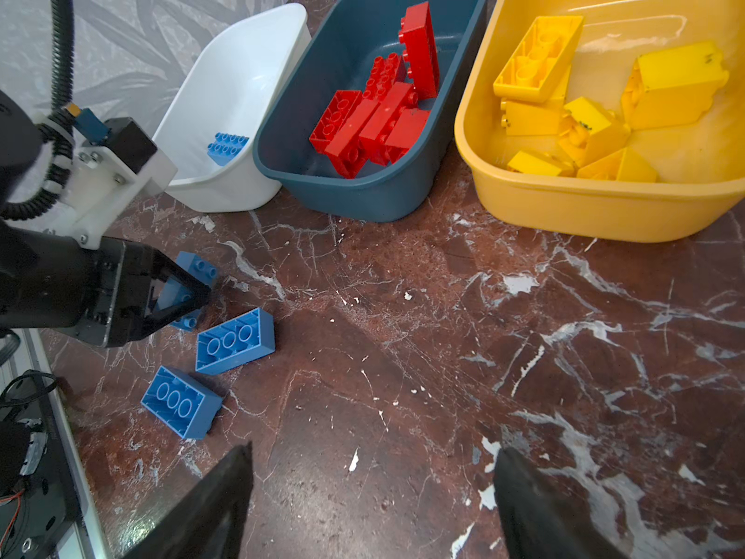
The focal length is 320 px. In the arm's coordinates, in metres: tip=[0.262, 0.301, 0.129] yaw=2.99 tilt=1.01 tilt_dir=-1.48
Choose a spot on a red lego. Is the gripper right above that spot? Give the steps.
Red lego: pixel (415, 33)
Spot straight below the gripper: (436, 461)
Error right in the image ≈ 0.030 m, after correcting for the viewing angle (in raw pixels, the point is left of the landing spot)
Error up in the image ≈ 0.297 m
Image right, in the arm's axes = (cos(yaw), sin(yaw)) = (cos(2.99), sin(2.99)) = (-0.989, 0.151)
Image up, in the arm's axes = (-sin(yaw), cos(yaw)) = (-0.151, -0.989)
Move = error right × image right + error up × image up = 0.030 × (-0.989, 0.151) + 0.297 × (-0.151, -0.989) = (-0.075, -0.289) m
Target = tip + move = (0.262, 0.301) + (-0.075, -0.289) = (0.187, 0.012) m
Distance to move = √((-0.075)² + (-0.289)²) = 0.299 m
Lined up (within 0.02 m)? 0.299 ≥ 0.02, so no
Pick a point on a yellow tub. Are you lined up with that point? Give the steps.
Yellow tub: pixel (648, 24)
Spot straight below the gripper: (436, 461)
Error right in the image ≈ 0.207 m
Error up in the image ≈ 0.290 m
Image right, in the arm's axes = (cos(yaw), sin(yaw)) = (cos(2.99), sin(2.99)) = (-0.989, 0.151)
Image up, in the arm's axes = (-sin(yaw), cos(yaw)) = (-0.151, -0.989)
Move = error right × image right + error up × image up = 0.207 × (-0.989, 0.151) + 0.290 × (-0.151, -0.989) = (-0.249, -0.256) m
Target = tip + move = (0.262, 0.301) + (-0.249, -0.256) = (0.013, 0.045) m
Distance to move = √((-0.249)² + (-0.256)²) = 0.357 m
Lined up (within 0.02 m)? 0.357 ≥ 0.02, so no
